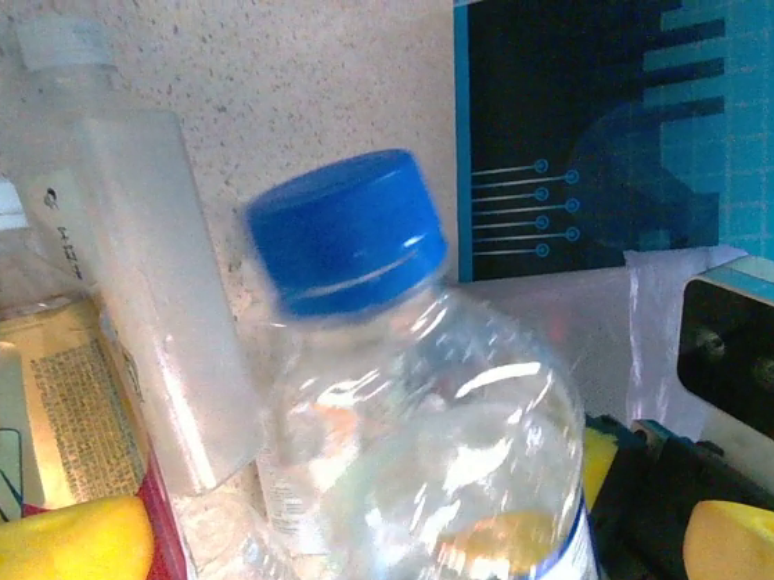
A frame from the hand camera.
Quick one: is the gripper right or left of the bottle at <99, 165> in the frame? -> right
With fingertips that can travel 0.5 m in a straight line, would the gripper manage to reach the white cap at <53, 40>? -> yes
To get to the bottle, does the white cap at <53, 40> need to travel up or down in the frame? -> down
